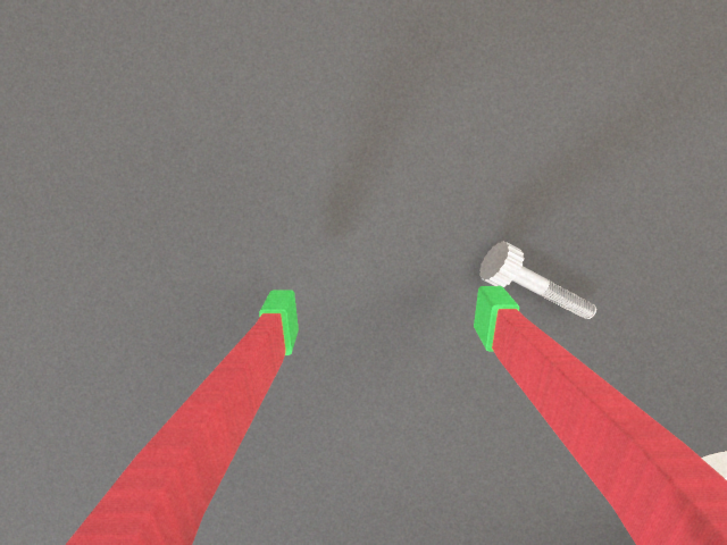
The Euclidean distance from pixel (32, 427) to the bolt at (508, 268) measures 0.350 metres.
Measured from the camera, the farther of pixel (649, 93) and pixel (333, 372) is pixel (333, 372).
The bolt at (508, 268) is at a depth of 0.180 metres.
From where the picture was taken, pixel (276, 156) is about 0.183 metres away.
The camera's distance to pixel (493, 476) comes out to 0.270 metres.
Seen from the camera, pixel (148, 125) lies at a depth of 0.178 metres.
Compared with pixel (205, 226), pixel (32, 427) is farther from the lens by 0.060 metres.
The straight-line distance between pixel (205, 226) and pixel (493, 476) is 0.276 metres.
